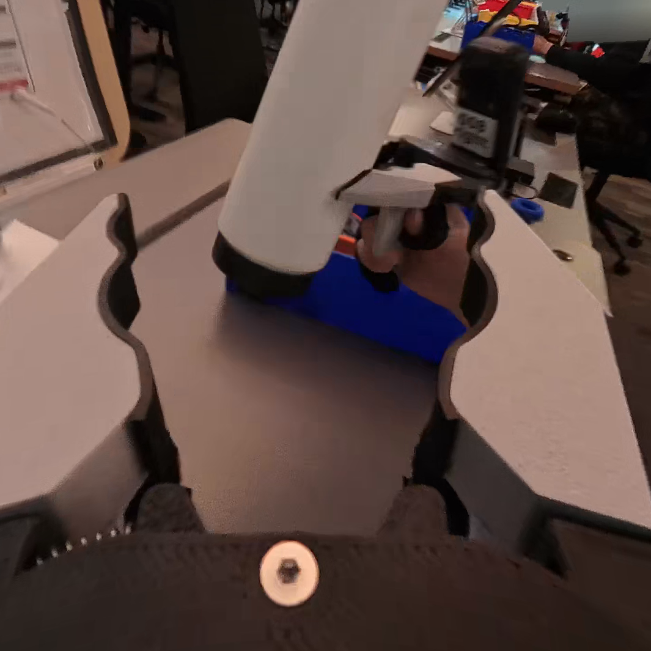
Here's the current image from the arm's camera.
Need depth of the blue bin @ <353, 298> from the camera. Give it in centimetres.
52.8
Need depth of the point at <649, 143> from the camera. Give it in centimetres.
203.5
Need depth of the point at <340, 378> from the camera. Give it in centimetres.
51.5
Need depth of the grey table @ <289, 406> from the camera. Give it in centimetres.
47.6
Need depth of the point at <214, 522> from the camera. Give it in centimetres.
38.7
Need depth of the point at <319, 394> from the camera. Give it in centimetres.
49.3
